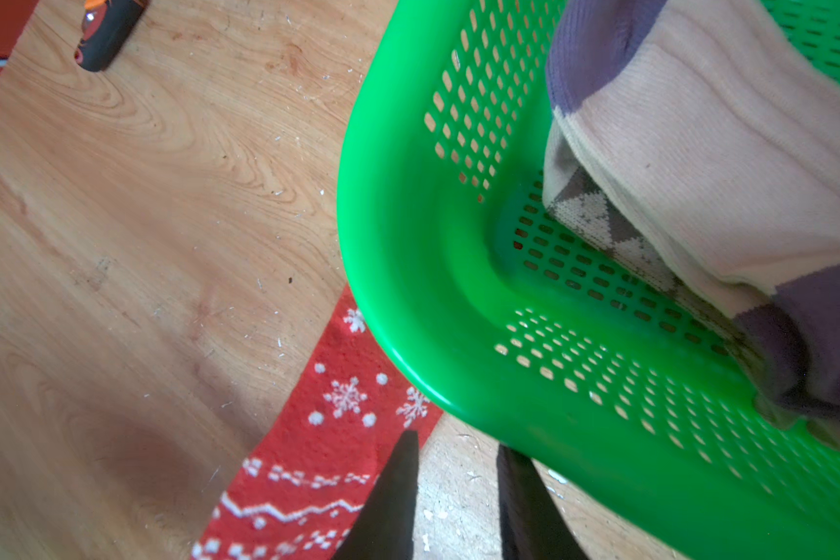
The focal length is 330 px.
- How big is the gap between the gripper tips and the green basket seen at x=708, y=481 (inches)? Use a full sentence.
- The distance from the fingertips to the green basket is 2.4 inches.
